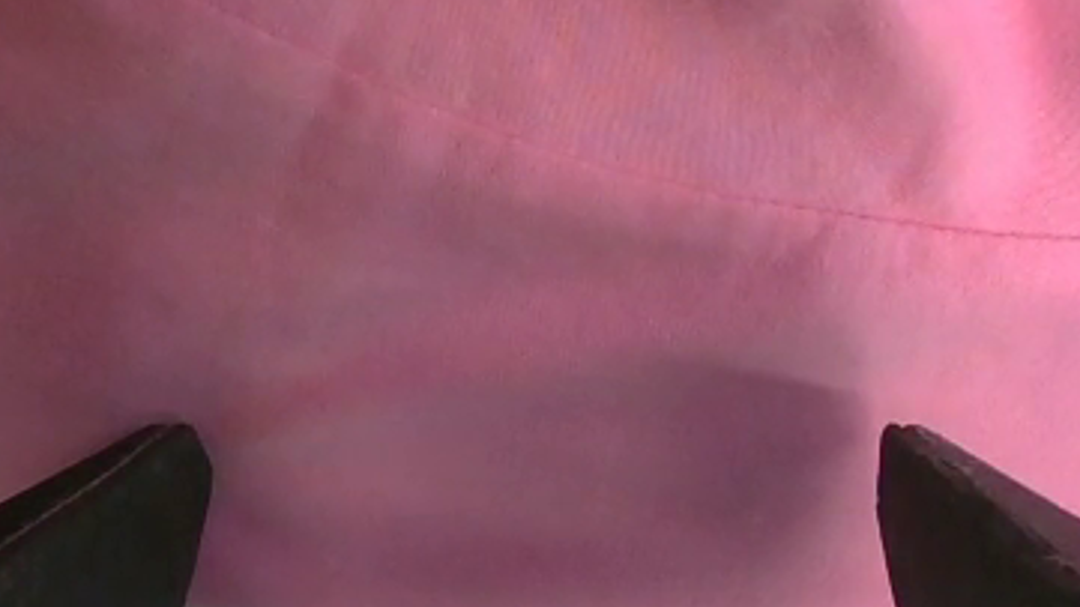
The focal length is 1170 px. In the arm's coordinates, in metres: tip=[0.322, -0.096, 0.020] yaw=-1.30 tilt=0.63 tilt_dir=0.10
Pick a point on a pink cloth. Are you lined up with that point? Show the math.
Pink cloth: at (542, 34)
Going straight down, the gripper lands at: (531, 433)
Gap right in the image ≈ 0.002 m
Gap up in the image ≈ 0.051 m
Image right, in the arm's axes = (cos(yaw), sin(yaw)) = (cos(-1.30), sin(-1.30)) = (0.267, -0.964)
Image up, in the arm's axes = (-sin(yaw), cos(yaw)) = (0.964, 0.267)
Move = gap right × image right + gap up × image up = 0.002 × (0.267, -0.964) + 0.051 × (0.964, 0.267) = (0.050, 0.012) m
Target = tip + move = (0.322, -0.096) + (0.050, 0.012) = (0.372, -0.084) m
Length of the move = √(0.050² + 0.012²) = 0.051 m
Lined up (within 0.02 m)? 0.051 ≥ 0.02, so no
